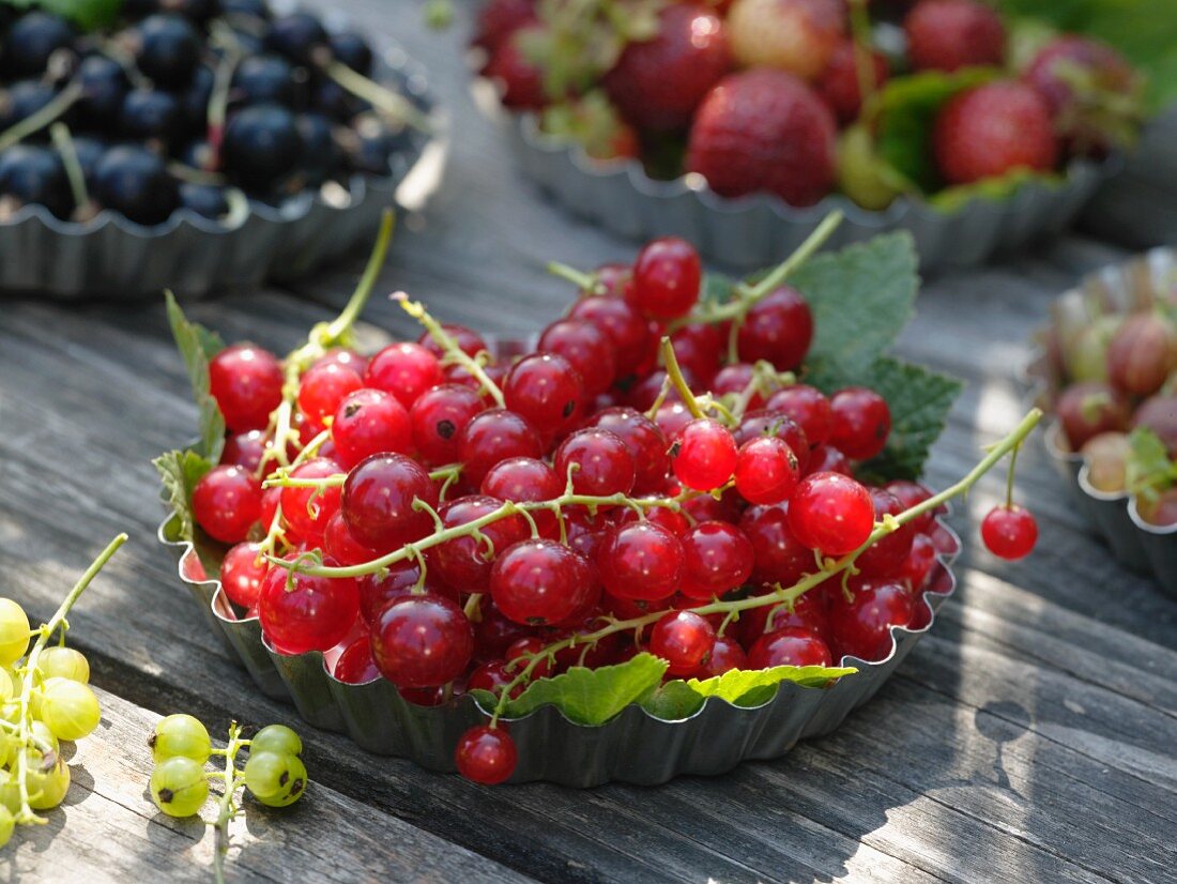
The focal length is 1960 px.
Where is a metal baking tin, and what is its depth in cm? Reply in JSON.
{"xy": [548, 726], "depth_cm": 25.0}
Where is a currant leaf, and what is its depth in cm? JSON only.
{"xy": [591, 691], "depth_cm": 24.2}
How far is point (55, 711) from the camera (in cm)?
24.9
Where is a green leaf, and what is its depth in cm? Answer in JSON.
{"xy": [736, 687], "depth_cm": 24.8}
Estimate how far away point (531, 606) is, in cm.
23.8
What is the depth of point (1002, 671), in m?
0.29
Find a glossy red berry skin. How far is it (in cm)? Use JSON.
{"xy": [540, 582], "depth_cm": 23.7}
